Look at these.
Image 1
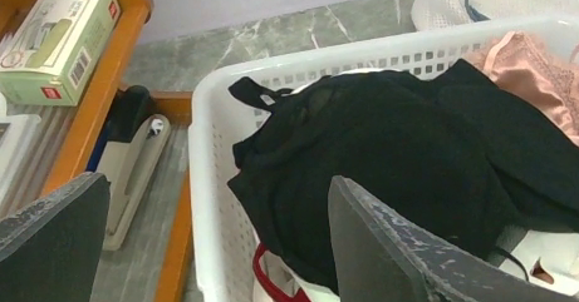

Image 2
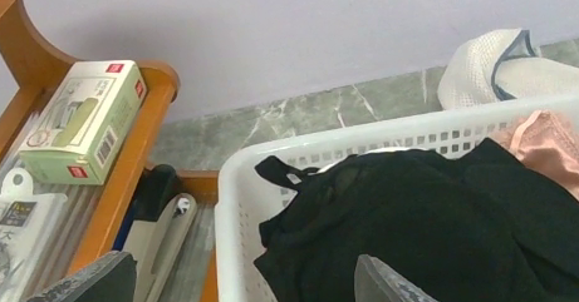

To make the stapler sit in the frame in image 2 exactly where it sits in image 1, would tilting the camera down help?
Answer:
Yes.
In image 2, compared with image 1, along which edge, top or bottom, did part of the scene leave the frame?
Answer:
Bottom.
